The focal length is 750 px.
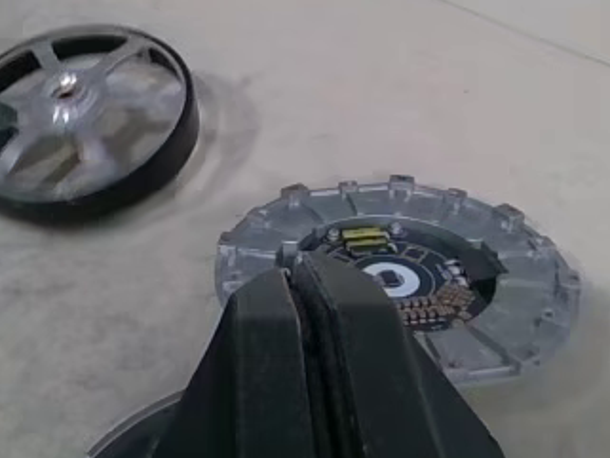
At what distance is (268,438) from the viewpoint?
0.06 meters

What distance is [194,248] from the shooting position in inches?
8.89

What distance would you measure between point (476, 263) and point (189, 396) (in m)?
0.14

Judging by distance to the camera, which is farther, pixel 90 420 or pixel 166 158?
pixel 166 158

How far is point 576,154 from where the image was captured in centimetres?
24.3

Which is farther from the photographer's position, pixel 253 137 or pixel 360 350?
pixel 253 137

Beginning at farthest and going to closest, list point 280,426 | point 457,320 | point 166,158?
point 166,158
point 457,320
point 280,426

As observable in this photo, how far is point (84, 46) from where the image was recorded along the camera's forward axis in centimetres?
27.8

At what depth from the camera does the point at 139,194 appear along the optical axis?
0.783 ft

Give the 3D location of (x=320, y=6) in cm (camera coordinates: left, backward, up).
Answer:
(-0.6, -32.1, 9.5)

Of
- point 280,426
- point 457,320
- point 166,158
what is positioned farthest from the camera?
point 166,158

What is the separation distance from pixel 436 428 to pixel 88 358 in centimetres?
15.3

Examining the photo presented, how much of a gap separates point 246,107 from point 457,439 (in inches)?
8.70

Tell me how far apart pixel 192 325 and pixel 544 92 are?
14.9cm

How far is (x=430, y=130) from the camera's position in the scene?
25.7 centimetres

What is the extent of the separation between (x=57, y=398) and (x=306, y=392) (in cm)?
14.4

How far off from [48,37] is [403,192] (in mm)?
150

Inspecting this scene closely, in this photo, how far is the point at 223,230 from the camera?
0.23 m

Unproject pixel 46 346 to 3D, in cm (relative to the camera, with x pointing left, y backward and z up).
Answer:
(7.3, -20.4, -3.3)

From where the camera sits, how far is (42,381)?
0.20m

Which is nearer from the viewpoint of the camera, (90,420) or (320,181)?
(90,420)

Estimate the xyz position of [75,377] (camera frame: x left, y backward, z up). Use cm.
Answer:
(6.2, -19.7, -4.0)

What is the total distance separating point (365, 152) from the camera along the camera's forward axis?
0.25m
